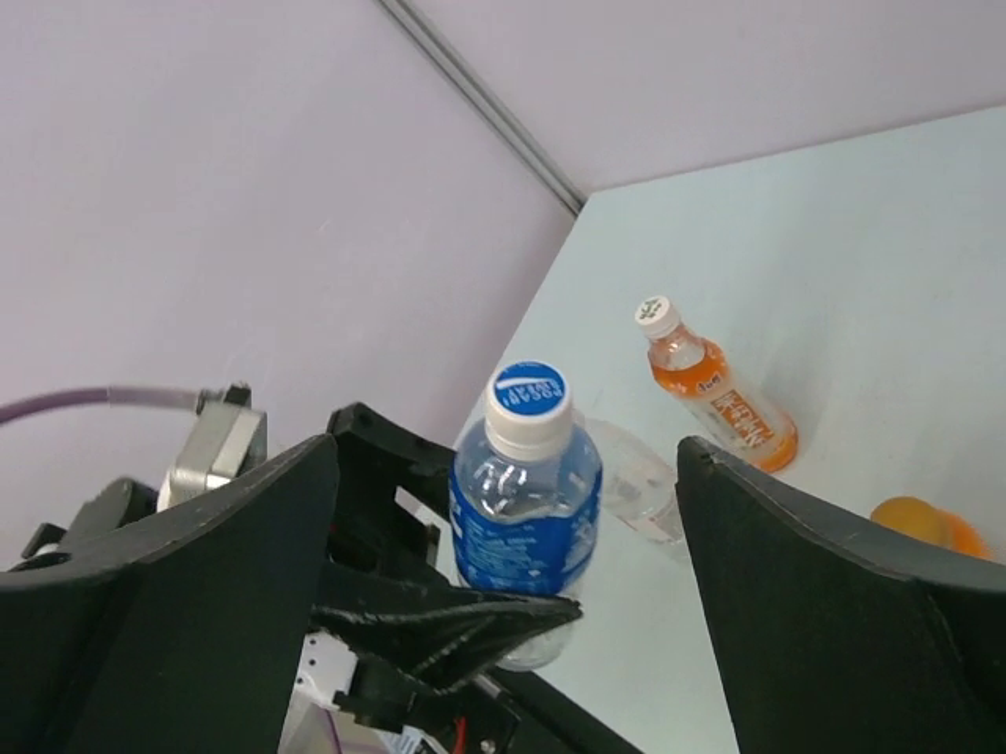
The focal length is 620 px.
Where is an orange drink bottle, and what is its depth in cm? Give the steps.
Location: (742, 420)
Opposite edges: (689, 410), (730, 367)
Apparent span = sqrt((730 - 689)^2 + (410 - 367)^2) = 59 px
Physical span: about 4.8 cm
Depth = focal length * physical span / apparent span = 620 * 4.8 / 59 = 50.4 cm
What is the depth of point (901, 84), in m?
0.646
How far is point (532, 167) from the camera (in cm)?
104.9
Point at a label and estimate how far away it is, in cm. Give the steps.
Location: (532, 556)
Opposite edges: (453, 531), (596, 534)
Apparent span = sqrt((596 - 453)^2 + (534 - 531)^2) = 143 px
Physical span: about 5.8 cm
Depth = focal length * physical span / apparent span = 620 * 5.8 / 143 = 25.1 cm
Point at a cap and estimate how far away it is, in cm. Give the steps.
Location: (528, 401)
Opposite edges: (529, 362), (529, 461)
Apparent span = 461 - 362 = 99 px
Physical span: about 3.4 cm
Depth = focal length * physical span / apparent span = 620 * 3.4 / 99 = 21.3 cm
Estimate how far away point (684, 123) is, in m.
0.839
